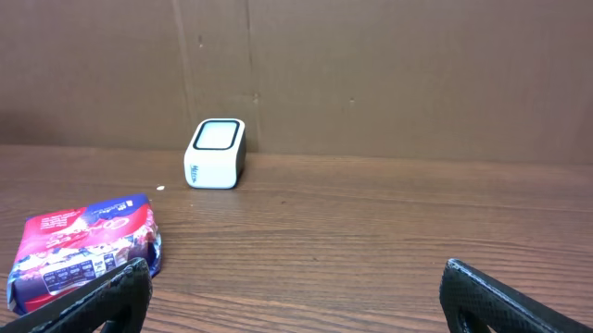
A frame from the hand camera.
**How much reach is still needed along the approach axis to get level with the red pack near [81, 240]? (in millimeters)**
approx. 173 millimeters

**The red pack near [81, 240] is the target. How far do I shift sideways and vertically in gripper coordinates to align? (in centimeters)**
22.0 centimeters left, then 12.7 centimeters down

